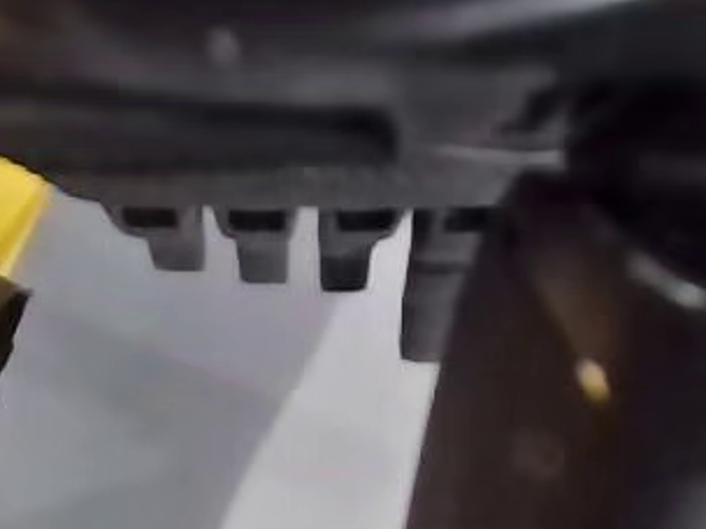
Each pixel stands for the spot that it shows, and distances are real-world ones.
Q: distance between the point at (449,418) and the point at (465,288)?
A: 1.2 centimeters
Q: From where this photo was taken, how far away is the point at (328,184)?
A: 6.9 centimeters
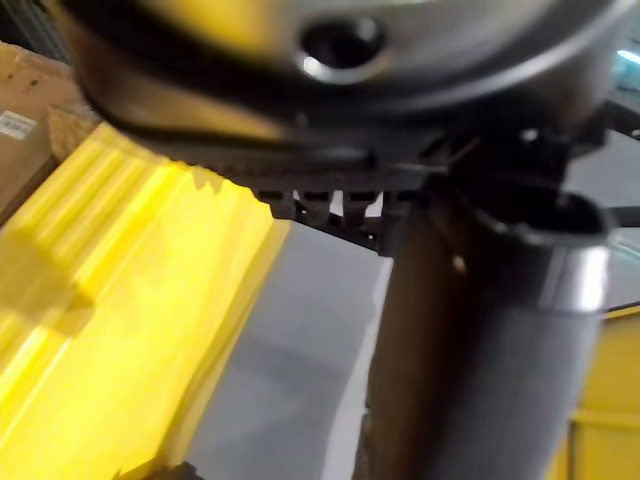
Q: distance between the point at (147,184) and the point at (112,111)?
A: 12.7 centimeters
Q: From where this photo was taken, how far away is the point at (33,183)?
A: 32.0 centimeters
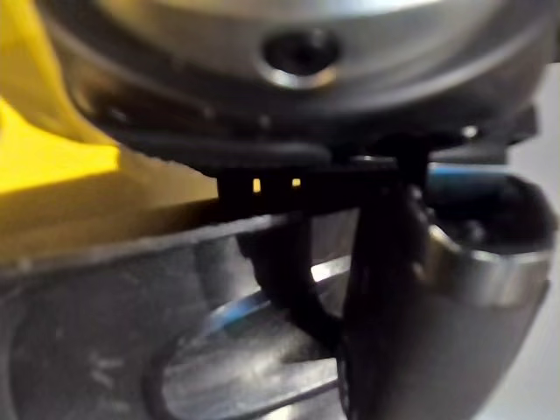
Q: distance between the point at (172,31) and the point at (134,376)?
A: 9.8 centimeters
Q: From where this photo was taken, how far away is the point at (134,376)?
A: 8.6 centimeters
